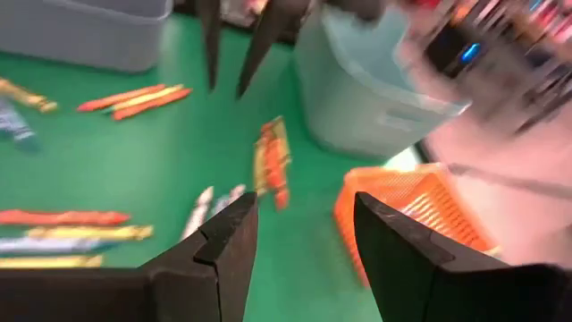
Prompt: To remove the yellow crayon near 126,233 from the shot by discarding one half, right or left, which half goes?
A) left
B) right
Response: A) left

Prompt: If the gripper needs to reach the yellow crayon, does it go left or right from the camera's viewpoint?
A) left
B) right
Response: A) left

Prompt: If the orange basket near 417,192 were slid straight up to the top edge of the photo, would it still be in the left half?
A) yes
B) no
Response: B) no

